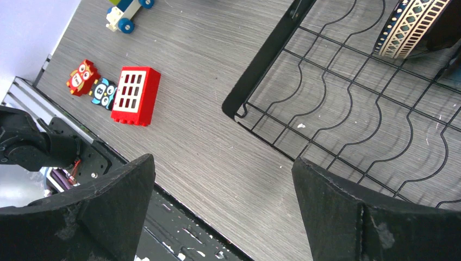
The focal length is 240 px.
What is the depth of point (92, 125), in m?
0.469
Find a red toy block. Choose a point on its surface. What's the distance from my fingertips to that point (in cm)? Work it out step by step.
Where the fingertips would meet: pixel (222, 162), depth: about 14.9 cm
Red toy block: pixel (139, 78), depth: about 40.1 cm
Forward = object depth - fingertip depth = 40.1 - 14.9 = 25.2 cm
Right of the fingertips: about -14.7 cm
Down from the fingertips: about -11.2 cm
Straight-line distance = sqrt(forward^2 + right^2 + down^2) = sqrt(25.2^2 + (-14.7)^2 + (-11.2)^2) = 31.3 cm
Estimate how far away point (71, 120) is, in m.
0.494
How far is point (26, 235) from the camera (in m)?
0.054
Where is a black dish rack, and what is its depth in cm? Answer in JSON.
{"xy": [351, 109], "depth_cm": 29.5}
